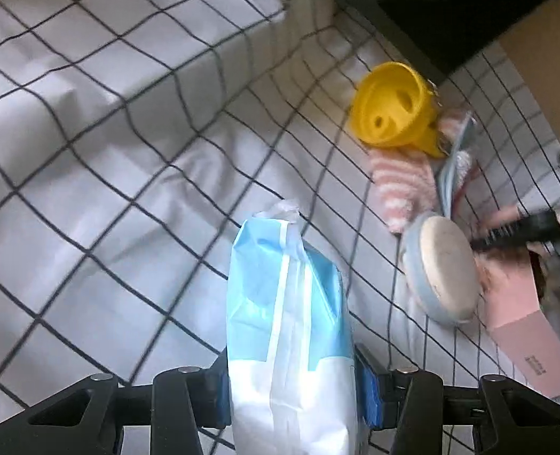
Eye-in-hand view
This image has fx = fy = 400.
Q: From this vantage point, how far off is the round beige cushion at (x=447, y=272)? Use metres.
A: I'd say 0.311m.
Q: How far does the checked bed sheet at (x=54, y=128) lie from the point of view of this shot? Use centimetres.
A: It's about 17.5cm away.
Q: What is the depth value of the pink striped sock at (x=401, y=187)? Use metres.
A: Roughly 0.356m from the viewpoint.
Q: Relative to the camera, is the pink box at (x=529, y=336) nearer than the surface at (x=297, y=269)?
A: No.
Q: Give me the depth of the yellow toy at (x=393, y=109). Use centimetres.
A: I'd say 38.5cm.
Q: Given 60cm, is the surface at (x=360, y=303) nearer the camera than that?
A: Yes.
